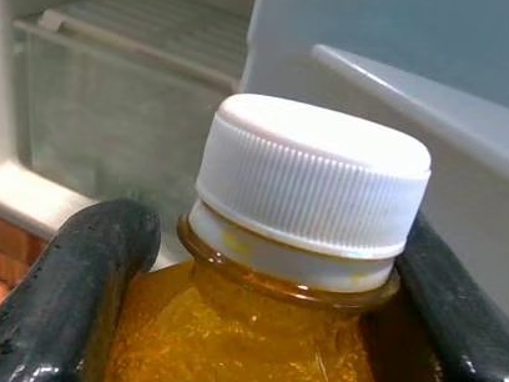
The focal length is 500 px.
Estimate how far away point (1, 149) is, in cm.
75.0
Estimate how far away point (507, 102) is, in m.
0.24
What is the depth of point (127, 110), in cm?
65.4
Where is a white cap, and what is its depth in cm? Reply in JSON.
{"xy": [321, 180], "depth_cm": 5.9}
